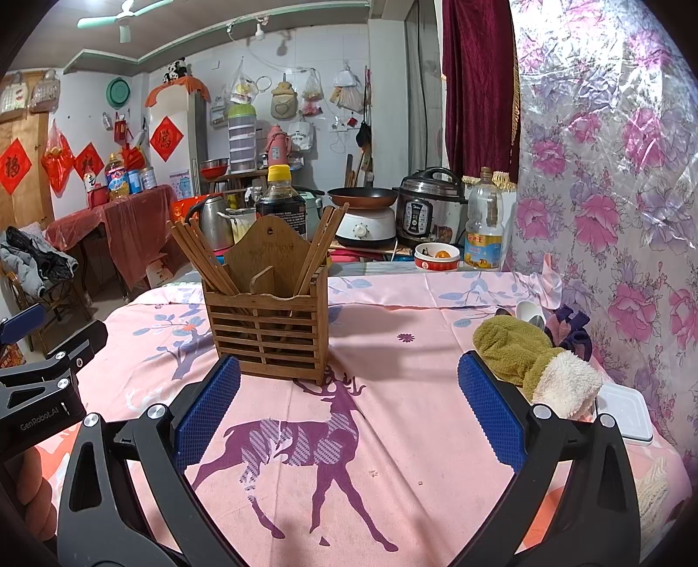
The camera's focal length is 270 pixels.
Operator: Between the dark sauce bottle at <281, 204> and the cream cuff at <569, 384>, which is nearer the lens?
Robot: cream cuff
Operator: Nearer to camera: the white spoon at <529, 312>, or the surface at <337, 186>?
Robot: white spoon at <529, 312>
Operator: Tell me the distance from the viewpoint to the surface at <446, 121>. [m] Just the number.
Robot: 0.917
